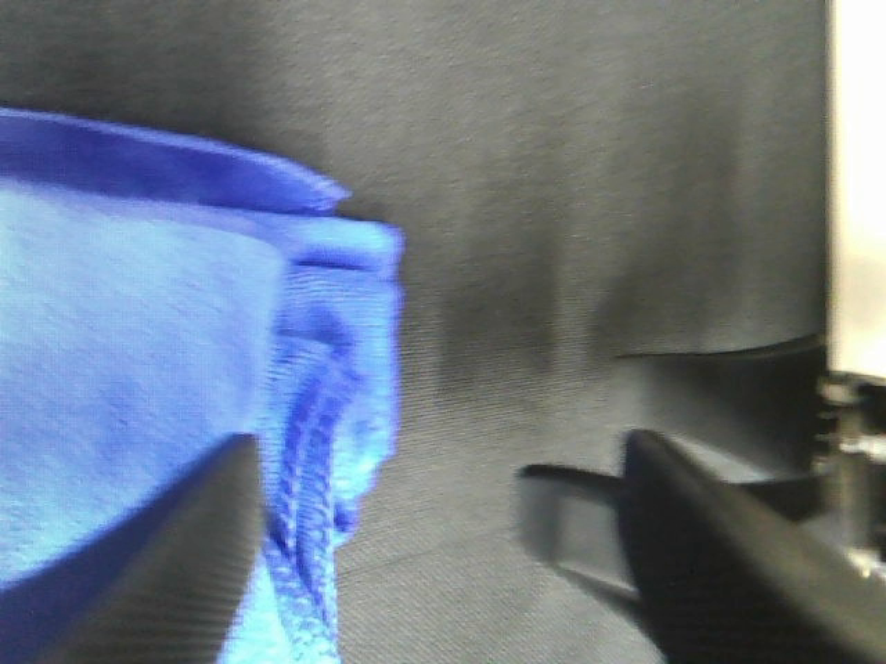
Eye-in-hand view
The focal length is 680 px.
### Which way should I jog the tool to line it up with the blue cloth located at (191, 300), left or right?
left

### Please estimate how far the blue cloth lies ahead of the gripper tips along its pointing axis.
2.7 inches

